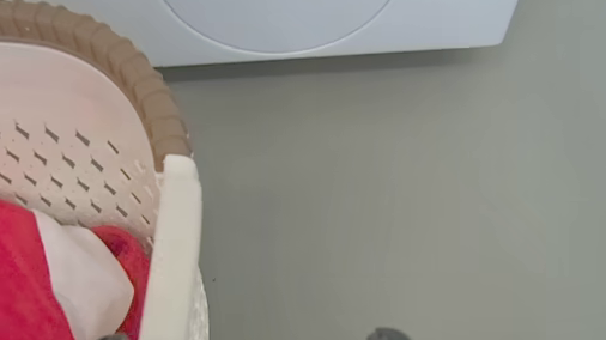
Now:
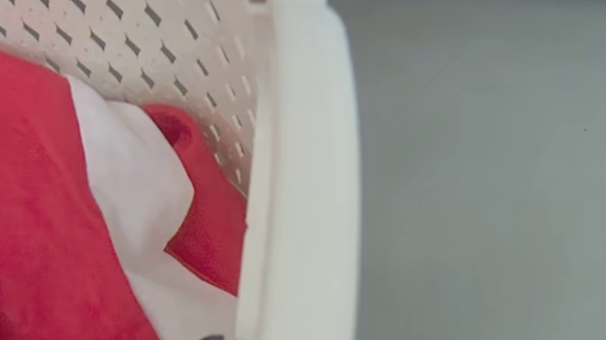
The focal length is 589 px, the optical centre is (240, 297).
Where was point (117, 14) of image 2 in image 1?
[71, 165]
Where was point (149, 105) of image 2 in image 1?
[97, 227]
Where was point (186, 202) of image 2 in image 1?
[128, 299]
